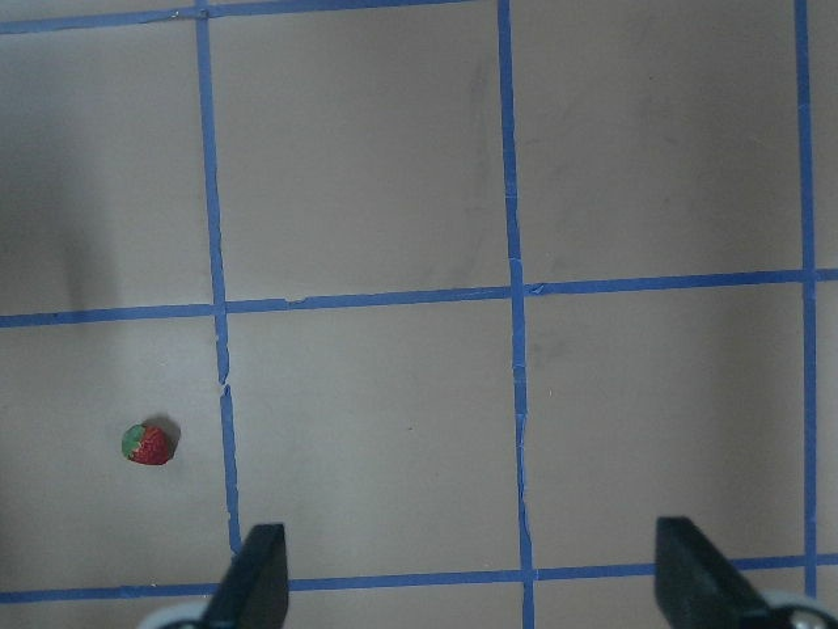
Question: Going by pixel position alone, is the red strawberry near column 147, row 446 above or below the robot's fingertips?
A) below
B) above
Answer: B) above

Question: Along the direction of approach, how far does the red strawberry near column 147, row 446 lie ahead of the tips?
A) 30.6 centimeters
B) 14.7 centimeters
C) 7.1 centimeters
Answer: A) 30.6 centimeters

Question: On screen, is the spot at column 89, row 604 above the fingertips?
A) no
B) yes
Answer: A) no

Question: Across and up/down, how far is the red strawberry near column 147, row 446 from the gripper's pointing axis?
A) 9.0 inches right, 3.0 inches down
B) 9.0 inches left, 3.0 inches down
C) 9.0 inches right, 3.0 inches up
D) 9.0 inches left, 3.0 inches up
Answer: B) 9.0 inches left, 3.0 inches down

